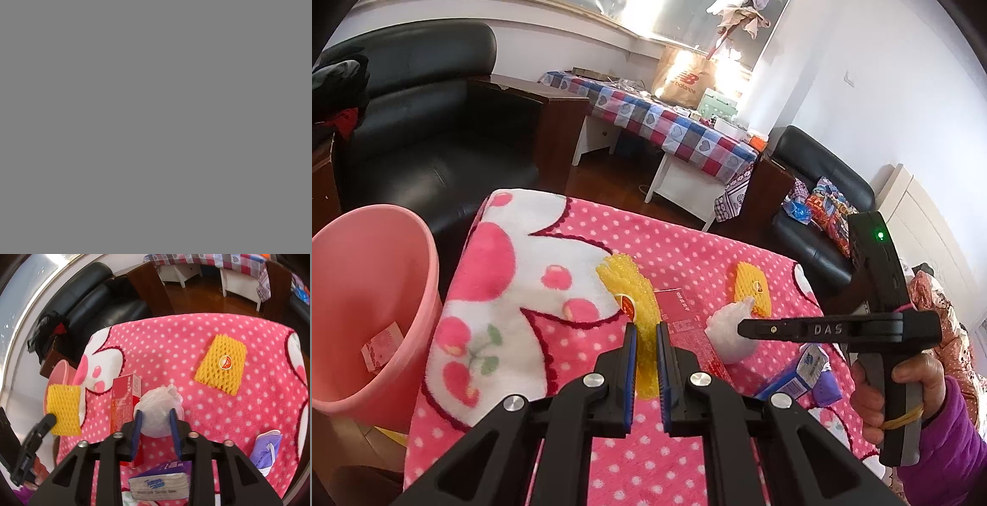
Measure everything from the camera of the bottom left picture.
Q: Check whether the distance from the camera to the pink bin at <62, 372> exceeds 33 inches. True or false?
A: False
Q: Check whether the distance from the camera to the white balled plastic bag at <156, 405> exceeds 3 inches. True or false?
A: True
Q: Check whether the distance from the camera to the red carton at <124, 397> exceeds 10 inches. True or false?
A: False
